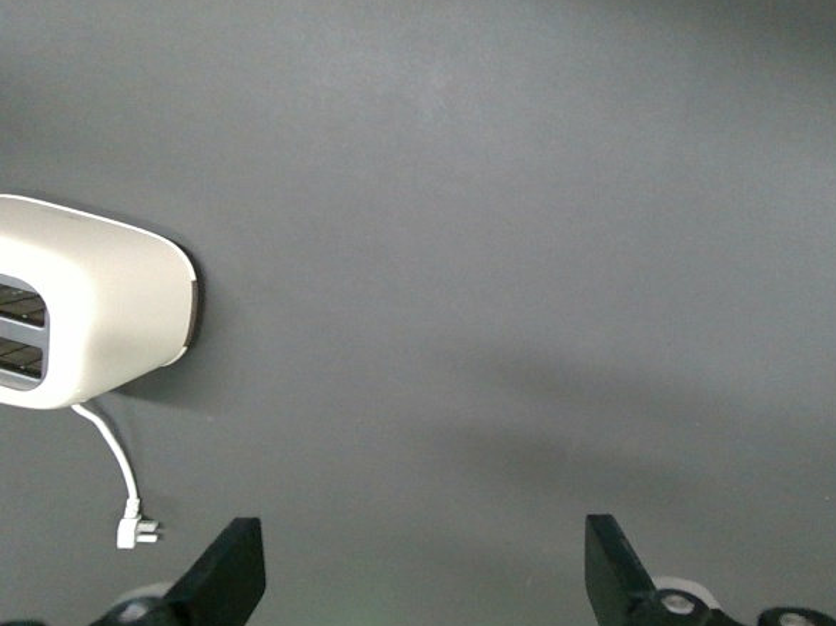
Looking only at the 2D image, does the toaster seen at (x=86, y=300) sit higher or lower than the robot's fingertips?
higher
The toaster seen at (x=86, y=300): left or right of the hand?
left
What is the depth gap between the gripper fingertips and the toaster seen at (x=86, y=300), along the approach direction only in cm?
about 24.8cm
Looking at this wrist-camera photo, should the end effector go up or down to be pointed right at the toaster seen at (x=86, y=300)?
up
